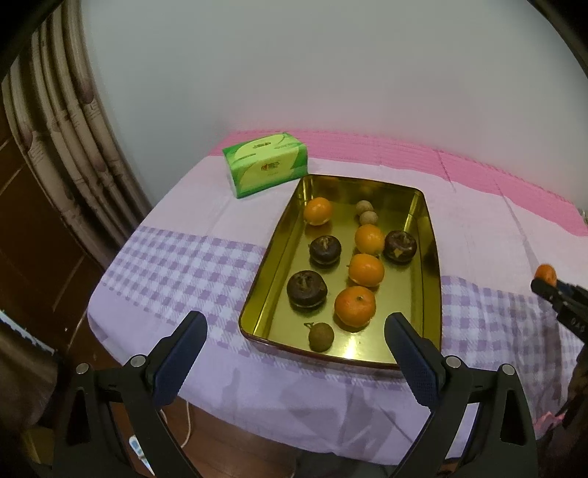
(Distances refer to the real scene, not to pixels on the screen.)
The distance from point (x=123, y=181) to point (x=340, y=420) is 1171 millimeters.
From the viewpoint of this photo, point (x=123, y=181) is 810 millimeters away.
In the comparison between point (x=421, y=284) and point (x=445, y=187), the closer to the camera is point (x=421, y=284).
